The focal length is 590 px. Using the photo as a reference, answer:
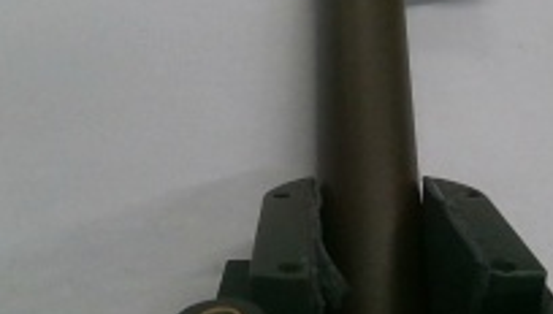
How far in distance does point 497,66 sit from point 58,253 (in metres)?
0.110

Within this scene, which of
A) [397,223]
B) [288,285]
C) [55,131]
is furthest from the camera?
[55,131]

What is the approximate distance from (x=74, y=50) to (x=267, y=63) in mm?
40

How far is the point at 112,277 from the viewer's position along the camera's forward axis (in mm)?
105

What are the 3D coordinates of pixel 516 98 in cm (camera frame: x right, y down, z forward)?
(5.9, -1.4, 14.3)

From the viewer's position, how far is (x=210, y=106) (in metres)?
0.125

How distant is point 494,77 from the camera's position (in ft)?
0.475

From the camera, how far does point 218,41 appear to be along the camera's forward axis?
0.133 metres

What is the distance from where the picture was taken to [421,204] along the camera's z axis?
9.9 centimetres

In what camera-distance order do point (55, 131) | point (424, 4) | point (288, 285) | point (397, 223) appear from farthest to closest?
1. point (424, 4)
2. point (55, 131)
3. point (397, 223)
4. point (288, 285)

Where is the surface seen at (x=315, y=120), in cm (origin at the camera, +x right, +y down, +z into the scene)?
(0.8, -0.7, 12.1)

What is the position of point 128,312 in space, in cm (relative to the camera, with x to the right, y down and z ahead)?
(-2.6, 2.8, 10.3)

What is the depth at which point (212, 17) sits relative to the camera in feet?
0.444

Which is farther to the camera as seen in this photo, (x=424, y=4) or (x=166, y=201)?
(x=424, y=4)

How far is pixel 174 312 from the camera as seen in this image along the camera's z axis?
0.104m

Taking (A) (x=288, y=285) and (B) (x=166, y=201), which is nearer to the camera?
(A) (x=288, y=285)

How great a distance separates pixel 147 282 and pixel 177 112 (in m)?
0.036

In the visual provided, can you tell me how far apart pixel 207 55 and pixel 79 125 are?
0.031 meters

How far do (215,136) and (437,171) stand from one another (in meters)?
0.049

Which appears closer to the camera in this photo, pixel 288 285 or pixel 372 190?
pixel 288 285

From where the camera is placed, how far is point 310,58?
0.134 metres

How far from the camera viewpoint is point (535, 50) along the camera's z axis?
0.498 feet

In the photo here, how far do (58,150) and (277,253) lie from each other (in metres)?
0.056
